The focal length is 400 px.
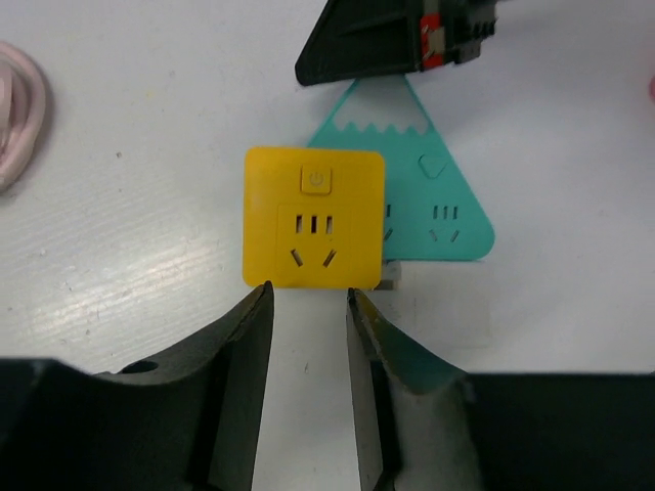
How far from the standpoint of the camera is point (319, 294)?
0.26 m

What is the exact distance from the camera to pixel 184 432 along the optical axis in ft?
0.20

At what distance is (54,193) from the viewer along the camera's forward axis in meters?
0.24

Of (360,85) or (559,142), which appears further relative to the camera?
(559,142)

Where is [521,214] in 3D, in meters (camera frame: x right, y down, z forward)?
(0.139, -0.024, 0.284)

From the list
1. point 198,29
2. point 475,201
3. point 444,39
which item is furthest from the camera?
point 198,29

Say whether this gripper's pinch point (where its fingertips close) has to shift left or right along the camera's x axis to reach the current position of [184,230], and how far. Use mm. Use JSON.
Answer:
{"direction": "left", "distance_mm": 83}

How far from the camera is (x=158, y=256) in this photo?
0.814 ft

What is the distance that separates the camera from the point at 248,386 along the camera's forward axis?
109 mm

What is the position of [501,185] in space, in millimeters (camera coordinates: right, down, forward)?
(125, -45, 284)

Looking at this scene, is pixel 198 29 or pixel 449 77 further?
pixel 449 77

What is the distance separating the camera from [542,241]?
284mm

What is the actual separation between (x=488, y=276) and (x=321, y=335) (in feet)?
0.40

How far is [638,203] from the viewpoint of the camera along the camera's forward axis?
0.30 metres

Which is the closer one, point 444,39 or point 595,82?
point 444,39

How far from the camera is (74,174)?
246 millimetres

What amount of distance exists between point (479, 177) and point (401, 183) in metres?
0.08

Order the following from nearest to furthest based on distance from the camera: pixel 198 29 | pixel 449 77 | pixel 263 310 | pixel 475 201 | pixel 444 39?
pixel 263 310 → pixel 444 39 → pixel 475 201 → pixel 198 29 → pixel 449 77

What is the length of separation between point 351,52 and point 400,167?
0.07 metres

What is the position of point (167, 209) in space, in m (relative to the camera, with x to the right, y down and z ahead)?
(-0.100, -0.025, 0.252)

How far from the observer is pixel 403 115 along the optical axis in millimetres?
245

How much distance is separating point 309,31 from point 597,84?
0.22 metres

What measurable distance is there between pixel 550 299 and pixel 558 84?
0.16 meters

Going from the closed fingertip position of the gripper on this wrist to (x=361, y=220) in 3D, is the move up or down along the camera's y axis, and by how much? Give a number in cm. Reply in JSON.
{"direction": "up", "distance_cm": 3.0}

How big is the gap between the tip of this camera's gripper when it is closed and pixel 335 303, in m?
0.11

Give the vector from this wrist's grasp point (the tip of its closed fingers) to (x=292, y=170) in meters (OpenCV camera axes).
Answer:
(-0.009, -0.051, 0.023)

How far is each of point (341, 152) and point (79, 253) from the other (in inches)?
6.94
